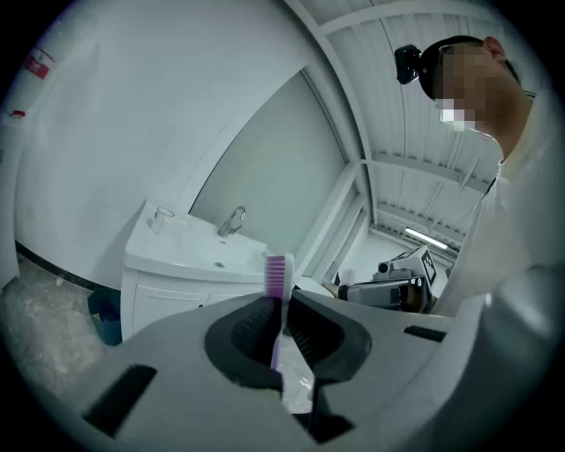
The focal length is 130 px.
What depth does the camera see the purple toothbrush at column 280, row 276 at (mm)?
roughly 89 mm
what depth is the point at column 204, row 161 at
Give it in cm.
roughly 69.1 cm
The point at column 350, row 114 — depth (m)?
roughly 1.380 m
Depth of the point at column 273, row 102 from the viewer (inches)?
roughly 37.1 in
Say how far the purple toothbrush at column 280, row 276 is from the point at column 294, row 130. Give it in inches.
roughly 59.0 in
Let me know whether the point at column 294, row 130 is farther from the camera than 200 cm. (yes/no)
no
